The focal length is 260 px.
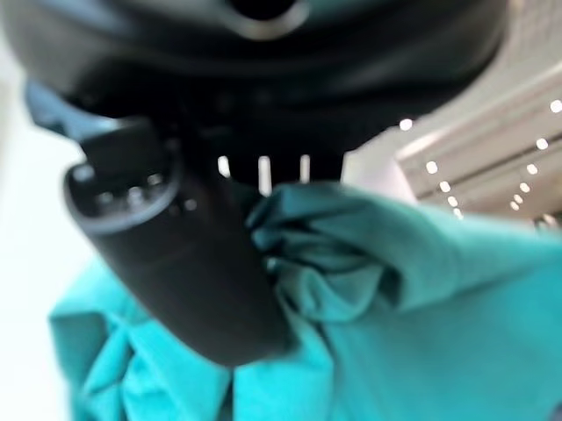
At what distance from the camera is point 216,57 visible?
5.1cm

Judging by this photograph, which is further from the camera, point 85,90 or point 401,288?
point 401,288

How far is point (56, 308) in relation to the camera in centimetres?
10.1

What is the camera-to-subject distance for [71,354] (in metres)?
0.11

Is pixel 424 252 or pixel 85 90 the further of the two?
pixel 424 252

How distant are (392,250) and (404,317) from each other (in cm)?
2.9

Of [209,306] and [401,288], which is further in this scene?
[401,288]

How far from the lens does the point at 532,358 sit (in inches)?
4.39

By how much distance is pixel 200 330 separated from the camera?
0.06 m

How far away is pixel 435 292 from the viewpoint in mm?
86

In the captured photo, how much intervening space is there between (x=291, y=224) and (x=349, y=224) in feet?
0.06

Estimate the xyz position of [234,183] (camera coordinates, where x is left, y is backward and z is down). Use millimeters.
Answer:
(17, -98, -13)

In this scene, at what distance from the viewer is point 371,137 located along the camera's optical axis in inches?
2.95

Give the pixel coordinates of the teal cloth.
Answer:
(394,307)

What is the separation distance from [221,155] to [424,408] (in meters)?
0.11

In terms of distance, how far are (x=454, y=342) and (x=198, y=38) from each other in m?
0.12

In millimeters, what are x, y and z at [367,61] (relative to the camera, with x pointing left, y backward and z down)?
(-17, -52, -31)

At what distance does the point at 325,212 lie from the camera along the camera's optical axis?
8.3 cm
